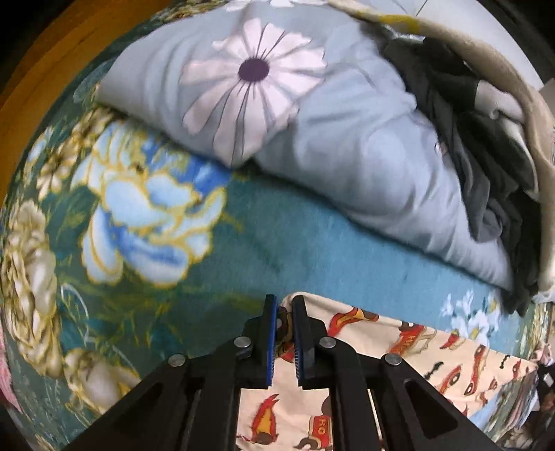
Q: What is the true 3D distance from the big white daisy seen at 278,104 to the teal floral blanket seen at 173,243 (meters)? Number only.
A: 0.142
Q: How far off is the teal floral blanket seen at 173,243 from whoever took this picture (meters)? Number only.
A: 0.169
Q: The big white daisy seen at 278,104: less than 0.07 m from camera? (yes/no)
A: No
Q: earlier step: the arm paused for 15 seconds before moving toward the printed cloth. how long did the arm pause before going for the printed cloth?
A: 15 seconds
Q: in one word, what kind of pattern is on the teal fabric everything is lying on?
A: floral
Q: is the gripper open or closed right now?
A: nearly closed
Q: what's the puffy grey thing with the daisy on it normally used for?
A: it's a pillow, used for resting your head on.
